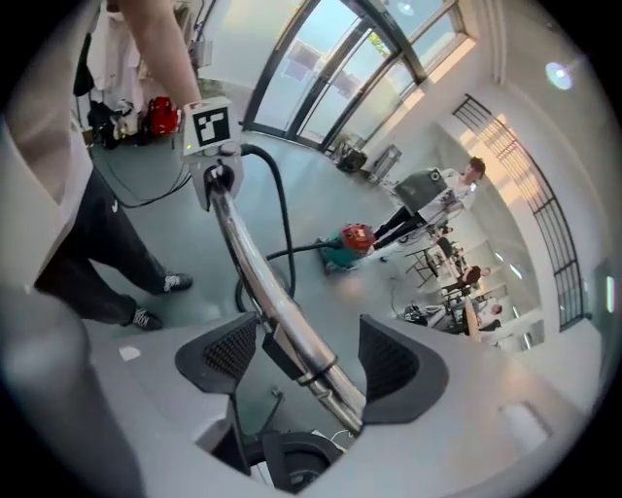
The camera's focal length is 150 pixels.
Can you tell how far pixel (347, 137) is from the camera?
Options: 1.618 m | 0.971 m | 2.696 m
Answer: 2.696 m
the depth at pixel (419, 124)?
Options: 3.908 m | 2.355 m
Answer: 2.355 m
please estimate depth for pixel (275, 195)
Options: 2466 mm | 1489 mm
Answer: 1489 mm
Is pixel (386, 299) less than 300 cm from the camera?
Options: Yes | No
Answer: Yes
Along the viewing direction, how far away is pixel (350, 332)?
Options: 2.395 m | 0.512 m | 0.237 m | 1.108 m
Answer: 1.108 m
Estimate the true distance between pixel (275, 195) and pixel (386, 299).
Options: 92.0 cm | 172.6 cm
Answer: 172.6 cm
